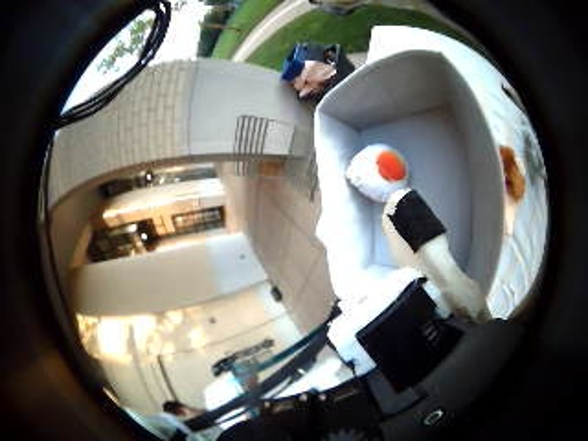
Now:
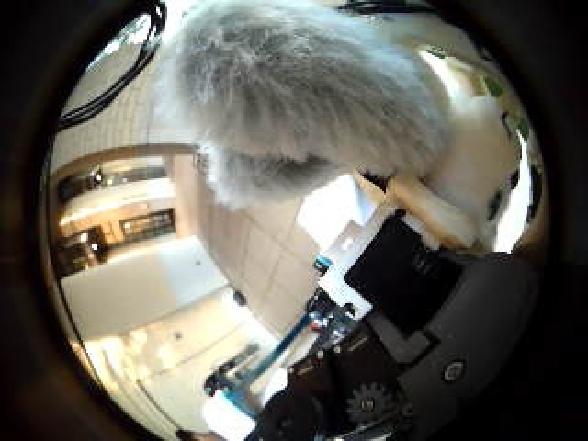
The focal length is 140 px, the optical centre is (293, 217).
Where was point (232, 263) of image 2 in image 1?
[273, 261]
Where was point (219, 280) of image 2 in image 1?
[260, 274]
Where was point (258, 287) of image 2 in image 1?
[294, 286]
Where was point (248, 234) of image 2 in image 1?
[289, 235]
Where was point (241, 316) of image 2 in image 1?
[275, 311]
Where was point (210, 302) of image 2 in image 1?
[248, 294]
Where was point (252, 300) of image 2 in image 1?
[287, 297]
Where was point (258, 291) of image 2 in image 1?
[293, 289]
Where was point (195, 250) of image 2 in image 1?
[240, 246]
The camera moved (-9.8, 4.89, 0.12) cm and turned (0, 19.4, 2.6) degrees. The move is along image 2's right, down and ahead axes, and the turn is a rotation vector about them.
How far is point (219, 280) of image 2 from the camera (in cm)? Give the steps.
Same point in image 1: (260, 274)
Lens distortion: too large to triangulate
Depth by eye ≈ 295.7 cm
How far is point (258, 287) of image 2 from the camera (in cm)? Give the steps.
Same point in image 1: (294, 286)
Lens distortion: too large to triangulate
Depth by eye ≈ 221.9 cm
